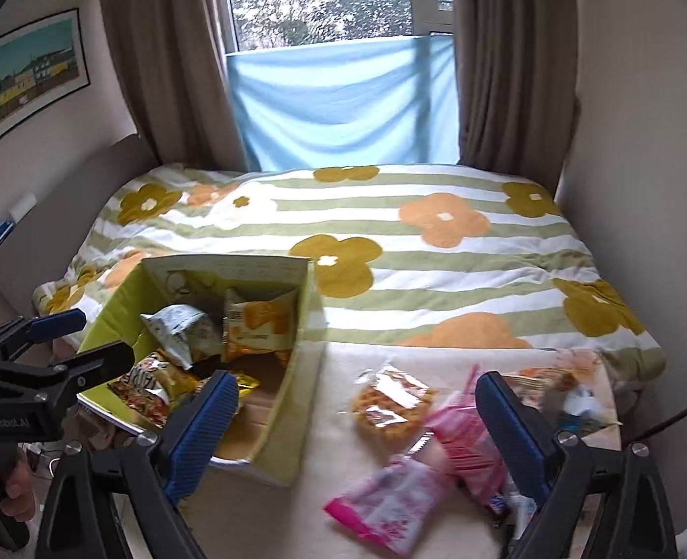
Looking from the camera, how much further away is the spot at [261, 44] than the spot at [231, 252] in centimetres? No need to be exact.
19 cm.
Identify the one closer to the camera: the spot at [259, 246] or the spot at [489, 299].
The spot at [489, 299].
Work out whether the spot at [419, 269] or the spot at [480, 507] is the more distant one.
The spot at [419, 269].
Give me the depth of the spot at [458, 297]. Give it in centimetres. No need to be exact.
62 cm.
Taking depth into account, what's the distance between the spot at [259, 246] and the spot at [419, 269] in centimetres? No need to be exact.
44 cm.
Next, the distance between the spot at [231, 252] and the spot at [261, 44]. Give it in centimetres. No need to be exact.
101 cm.
If you stretched a string from the spot at [458, 297] straight to the spot at [480, 507], how long would it be in centimetres? No need to be exact.
47 cm.
